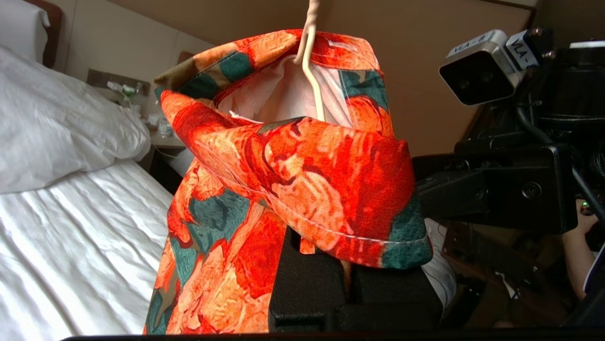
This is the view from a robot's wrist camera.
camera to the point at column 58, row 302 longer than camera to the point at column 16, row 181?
no
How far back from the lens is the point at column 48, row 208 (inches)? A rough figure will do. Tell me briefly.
30 inches or so.
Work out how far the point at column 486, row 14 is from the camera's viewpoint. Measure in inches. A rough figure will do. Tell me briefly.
Around 88 inches.
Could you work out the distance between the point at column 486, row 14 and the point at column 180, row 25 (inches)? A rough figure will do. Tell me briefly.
Best guess: 85 inches.
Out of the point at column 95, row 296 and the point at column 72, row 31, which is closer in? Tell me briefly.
That's the point at column 95, row 296.
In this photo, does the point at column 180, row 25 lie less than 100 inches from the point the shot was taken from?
yes
